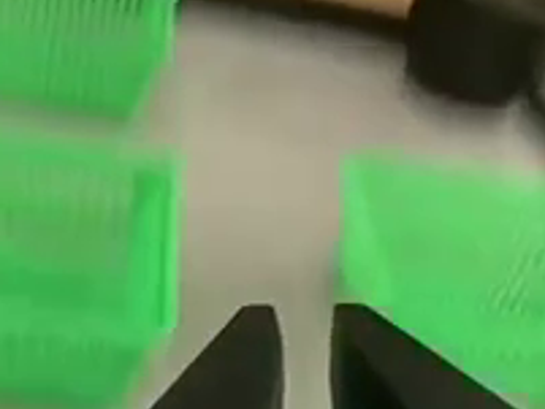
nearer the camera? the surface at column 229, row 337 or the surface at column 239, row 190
the surface at column 229, row 337
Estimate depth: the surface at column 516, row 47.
58 cm
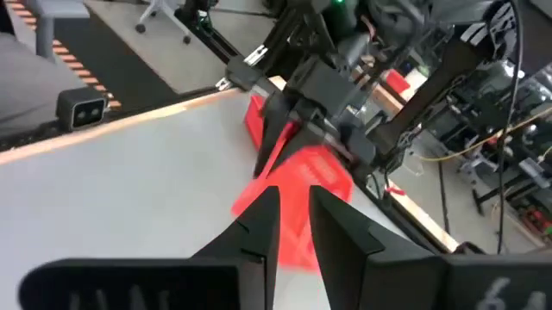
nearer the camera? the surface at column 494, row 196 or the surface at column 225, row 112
the surface at column 225, row 112
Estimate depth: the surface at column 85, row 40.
175 cm
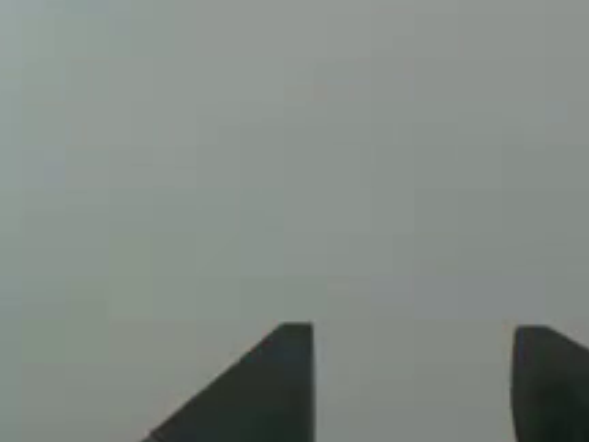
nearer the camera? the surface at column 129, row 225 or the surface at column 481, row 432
the surface at column 481, row 432
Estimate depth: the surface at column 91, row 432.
25 cm
